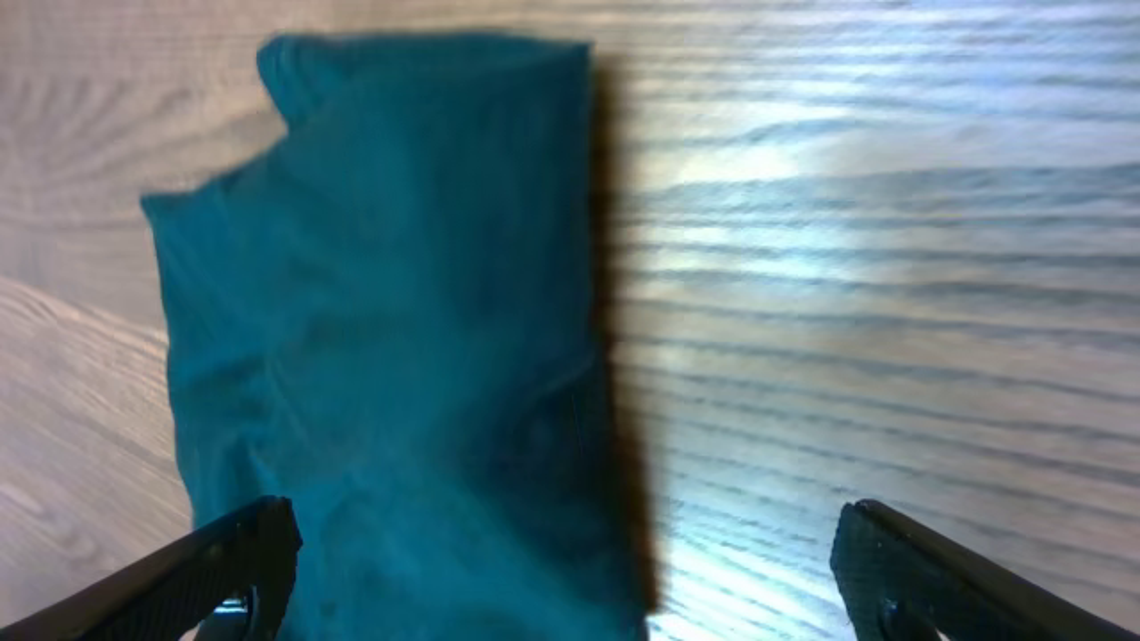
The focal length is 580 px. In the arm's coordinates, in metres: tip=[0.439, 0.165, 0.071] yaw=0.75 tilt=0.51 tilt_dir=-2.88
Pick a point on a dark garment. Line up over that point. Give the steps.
Dark garment: at (389, 385)
Going straight down, the gripper lands at: (690, 392)
Offset right in the picture ≈ -0.058 m
Offset up in the picture ≈ 0.010 m
Picture right, in the arm's axes = (cos(yaw), sin(yaw)) = (cos(0.75), sin(0.75)) = (0.732, 0.682)
Picture up, in the arm's axes = (-sin(yaw), cos(yaw)) = (-0.682, 0.732)
Move = offset right * picture right + offset up * picture up = -0.058 * (0.732, 0.682) + 0.010 * (-0.682, 0.732) = (-0.049, -0.032) m
Goal = tip + move = (0.439, 0.165) + (-0.049, -0.032) = (0.390, 0.133) m
Length of the move = sqrt((-0.049)^2 + (-0.032)^2) = 0.059 m
Lined up before the move (within 0.02 m)? 0.059 >= 0.02, so no
